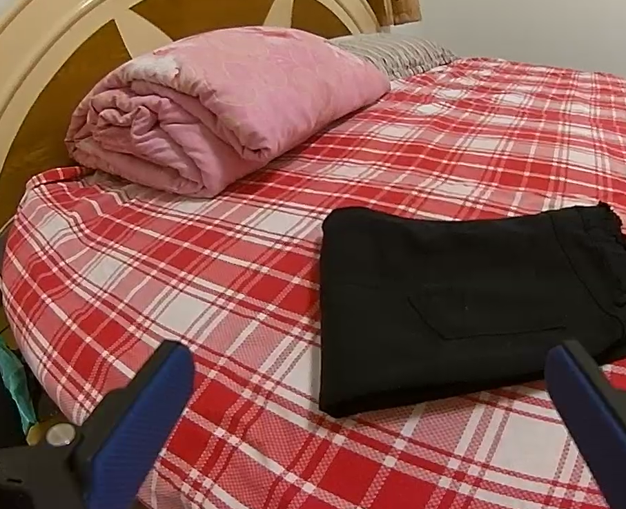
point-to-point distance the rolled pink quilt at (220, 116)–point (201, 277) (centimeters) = 23.5
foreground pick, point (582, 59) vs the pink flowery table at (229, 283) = not in this picture
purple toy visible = NO
